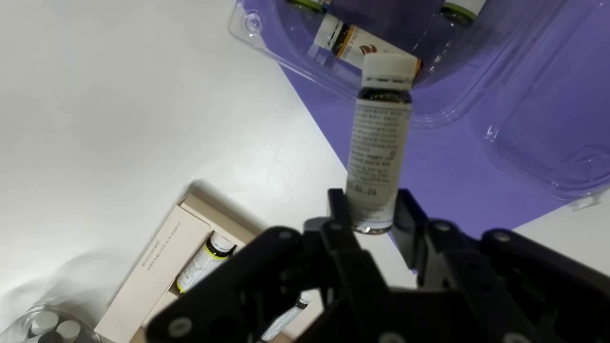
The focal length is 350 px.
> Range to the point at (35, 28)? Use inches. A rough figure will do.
Estimated at 11 inches.
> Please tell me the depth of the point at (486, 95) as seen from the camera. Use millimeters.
About 274 millimeters from the camera.
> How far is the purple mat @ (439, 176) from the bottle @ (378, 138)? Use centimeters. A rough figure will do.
Around 18 centimeters.
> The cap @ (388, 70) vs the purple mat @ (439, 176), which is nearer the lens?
The cap.
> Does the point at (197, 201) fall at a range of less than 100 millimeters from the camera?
No
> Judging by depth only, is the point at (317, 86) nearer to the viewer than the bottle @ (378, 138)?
No
